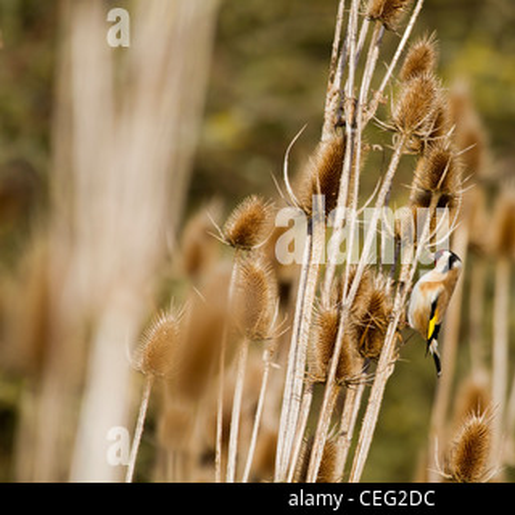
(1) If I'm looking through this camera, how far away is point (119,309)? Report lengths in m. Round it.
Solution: Approximately 0.86m
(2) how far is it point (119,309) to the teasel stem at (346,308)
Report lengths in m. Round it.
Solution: Approximately 0.23m
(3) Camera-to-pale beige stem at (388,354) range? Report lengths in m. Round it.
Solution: Approximately 1.03m
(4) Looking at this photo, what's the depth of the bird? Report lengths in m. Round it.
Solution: Approximately 1.10m
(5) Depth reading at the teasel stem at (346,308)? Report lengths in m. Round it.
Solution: Approximately 1.02m
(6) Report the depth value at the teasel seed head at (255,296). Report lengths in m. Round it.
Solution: Approximately 1.06m
